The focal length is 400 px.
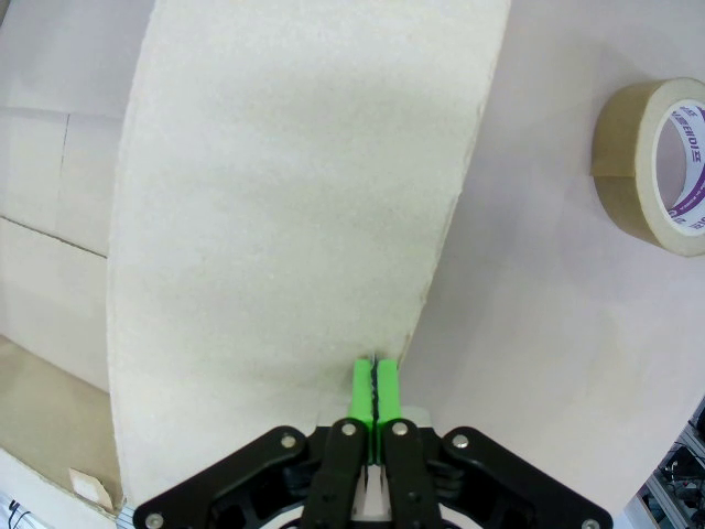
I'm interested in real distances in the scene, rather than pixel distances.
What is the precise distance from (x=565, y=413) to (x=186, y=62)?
33.1 centimetres

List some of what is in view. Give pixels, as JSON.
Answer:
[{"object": "brown tape roll", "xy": [661, 165]}]

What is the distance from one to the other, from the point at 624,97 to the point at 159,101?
0.813ft

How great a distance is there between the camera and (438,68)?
103mm

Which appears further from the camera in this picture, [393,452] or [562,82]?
[562,82]

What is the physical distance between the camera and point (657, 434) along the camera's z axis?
28.1 cm

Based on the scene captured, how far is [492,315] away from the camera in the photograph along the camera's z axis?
0.248m

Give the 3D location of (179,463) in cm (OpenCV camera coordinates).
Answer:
(-8.8, 9.6, 17.0)

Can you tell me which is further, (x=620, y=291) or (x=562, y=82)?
(x=620, y=291)

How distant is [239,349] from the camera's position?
0.138 meters

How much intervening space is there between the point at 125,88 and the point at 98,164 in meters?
0.055

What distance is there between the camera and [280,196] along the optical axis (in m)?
0.118

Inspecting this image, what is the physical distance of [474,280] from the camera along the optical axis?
241 mm

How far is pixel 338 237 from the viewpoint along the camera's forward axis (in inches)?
4.81

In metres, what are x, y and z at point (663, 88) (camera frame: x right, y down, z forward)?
(0.174, -0.103, 0.153)

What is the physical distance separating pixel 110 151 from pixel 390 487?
10.16 inches

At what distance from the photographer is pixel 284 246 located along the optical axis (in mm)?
124

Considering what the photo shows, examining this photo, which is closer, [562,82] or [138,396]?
[138,396]
